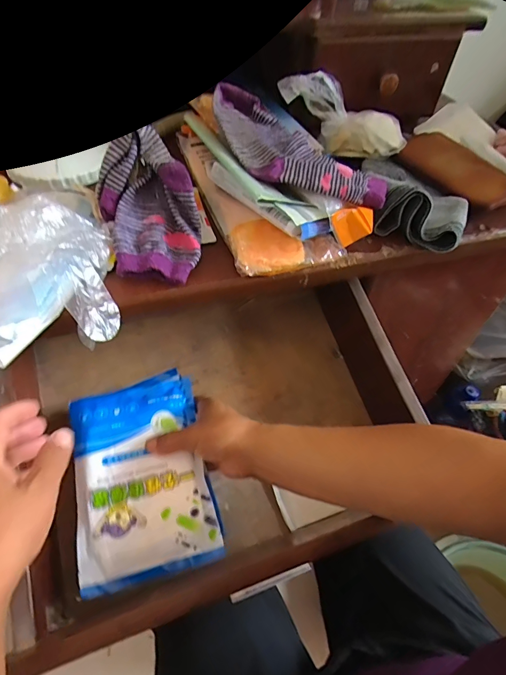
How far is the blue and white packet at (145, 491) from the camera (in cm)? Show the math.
Edges: (116, 391), (156, 578)
Real span ≈ 18.8 cm
Span in pixels = √((156 - 116)² + (578 - 391)²) = 191 px
Focal length ≈ 390 px
Depth = focal length · real span / span in pixels = 390 · 18.8 / 191 = 38.4 cm
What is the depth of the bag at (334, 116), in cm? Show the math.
Edges: (280, 79), (395, 154)
Real span ≈ 16.7 cm
Span in pixels = √((395 - 280)² + (154 - 79)²) = 137 px
Depth = focal length · real span / span in pixels = 390 · 16.7 / 137 = 47.5 cm
